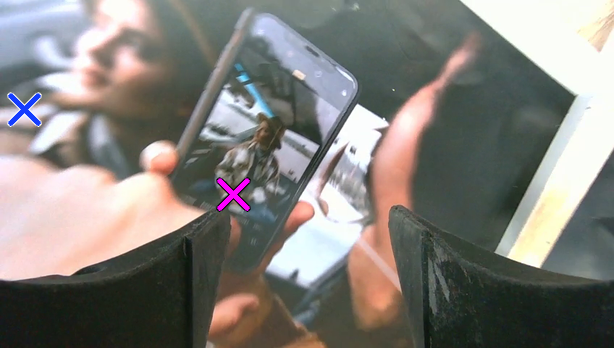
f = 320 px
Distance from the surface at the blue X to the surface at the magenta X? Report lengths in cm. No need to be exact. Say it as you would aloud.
eleven centimetres
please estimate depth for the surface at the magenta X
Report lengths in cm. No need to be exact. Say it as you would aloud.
eighteen centimetres
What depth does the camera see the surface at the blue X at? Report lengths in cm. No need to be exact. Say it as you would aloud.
fifteen centimetres
